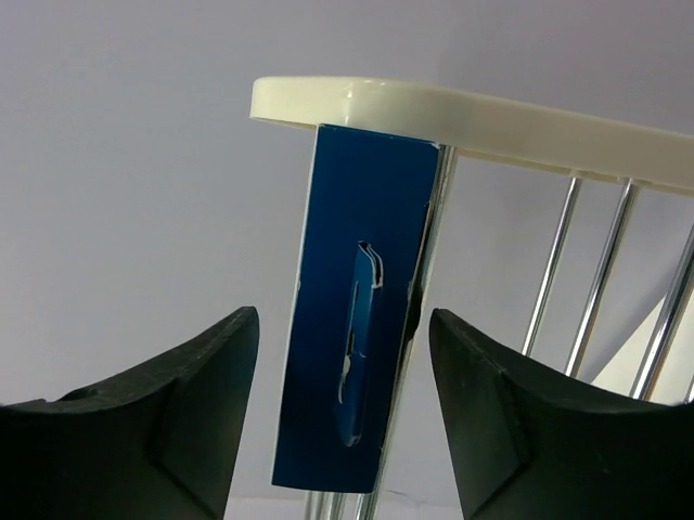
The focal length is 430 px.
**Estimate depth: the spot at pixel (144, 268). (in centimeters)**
The depth is 44.5 centimeters.

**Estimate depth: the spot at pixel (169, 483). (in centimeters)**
The depth is 8.1 centimeters.

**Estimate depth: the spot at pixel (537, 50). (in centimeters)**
The depth is 32.2 centimeters.

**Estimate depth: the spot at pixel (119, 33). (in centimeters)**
The depth is 32.6 centimeters.

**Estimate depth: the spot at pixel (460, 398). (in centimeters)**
The depth is 11.2 centimeters.

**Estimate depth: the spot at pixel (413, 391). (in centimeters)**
The depth is 54.5 centimeters.

